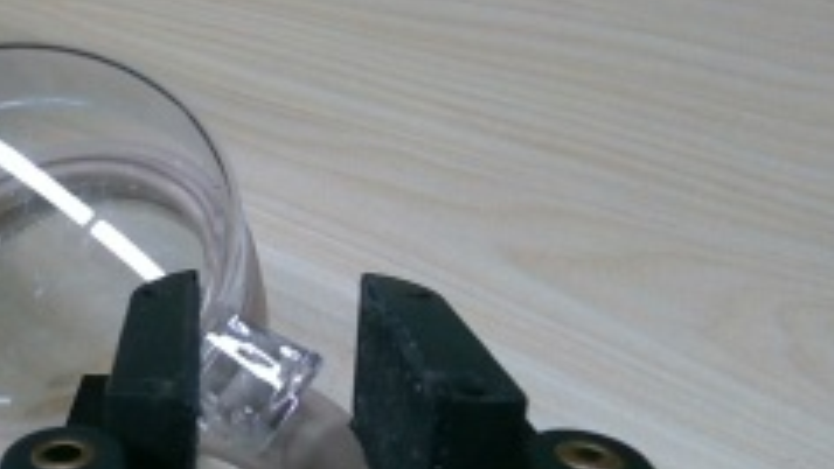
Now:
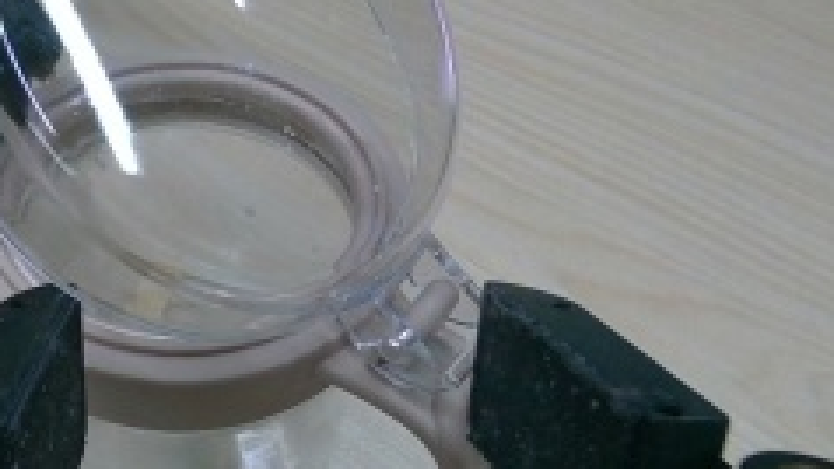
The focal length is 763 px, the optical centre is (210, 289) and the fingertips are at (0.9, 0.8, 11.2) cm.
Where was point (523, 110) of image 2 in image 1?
[459, 87]
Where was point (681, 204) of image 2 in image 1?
[631, 153]
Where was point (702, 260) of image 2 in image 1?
[656, 208]
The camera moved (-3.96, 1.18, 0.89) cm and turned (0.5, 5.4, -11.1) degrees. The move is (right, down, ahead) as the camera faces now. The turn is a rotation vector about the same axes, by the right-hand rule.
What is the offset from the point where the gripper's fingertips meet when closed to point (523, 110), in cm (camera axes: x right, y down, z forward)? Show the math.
In image 1: (459, 87)
Lens distortion: small
With the camera's turn undone = (459, 87) rotated by (-0.5, -5.4, 11.1) degrees = (414, 143)
Shift in x = 414 - 523 = -109 px
Pixels from centre = 414 - 210 = 204 px
Depth = (focal length · move right - pixels from centre · move ahead) / shift = (763 · (-3.96) - 204 · 0.89) / (-109) = (-3021.48 - 181.56) / (-109) = -3203.04 / (-109) = 29.4 cm
Right of the camera = (x - centre x) · depth / focal length = (523 - 210) · 29.4 / 763 = 12.1 cm
Down from the camera = (y - centre y) · depth / focal length = (110 - 289) · 29.4 / 763 = -6.9 cm
From the fingertips = (right, down, depth) - fingertips = (12.1, -6.9, 29.4) - (0.9, 0.8, 11.2) = (11.2, -7.7, 18.2) cm
Is that point where the fingertips would close? no
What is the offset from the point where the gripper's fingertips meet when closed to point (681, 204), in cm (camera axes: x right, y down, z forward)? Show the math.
In image 1: (631, 153)
Lens distortion: small
With the camera's turn undone = (631, 153) rotated by (-0.5, -5.4, 11.1) degrees = (558, 239)
Shift in x = 558 - 681 = -123 px
Pixels from centre = 558 - 210 = 348 px
Depth = (focal length · move right - pixels from centre · move ahead) / shift = (763 · (-3.96) - 348 · 0.89) / (-123) = (-3021.48 - 309.72) / (-123) = -3331.2 / (-123) = 27.1 cm
Right of the camera ≈ 16.9 cm
Down from the camera ≈ -3.0 cm
From the fingertips = (right, down, depth) - fingertips = (16.9, -3.0, 27.1) - (0.9, 0.8, 11.2) = (16.0, -3.8, 15.9) cm
Is that point where the fingertips would close? no
